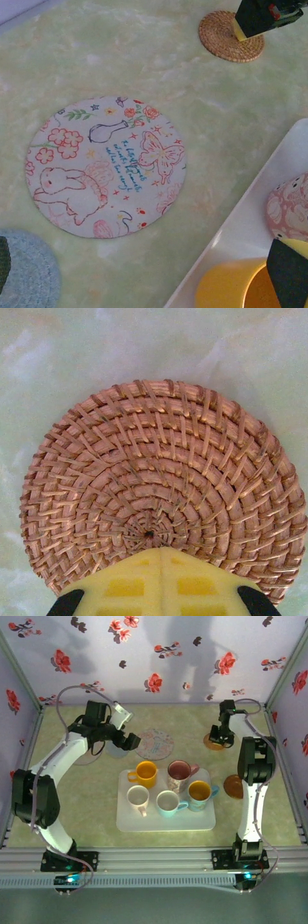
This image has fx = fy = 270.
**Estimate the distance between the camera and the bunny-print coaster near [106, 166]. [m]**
0.301 m

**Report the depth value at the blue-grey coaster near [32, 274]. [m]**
0.241 m

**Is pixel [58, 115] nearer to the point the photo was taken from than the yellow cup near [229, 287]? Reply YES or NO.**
NO

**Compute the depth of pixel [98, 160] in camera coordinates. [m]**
0.302 m

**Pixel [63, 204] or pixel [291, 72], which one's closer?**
pixel [63, 204]

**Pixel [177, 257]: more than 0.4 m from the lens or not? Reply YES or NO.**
NO

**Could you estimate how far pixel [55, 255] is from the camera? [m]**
0.255 m

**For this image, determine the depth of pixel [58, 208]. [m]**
0.273 m

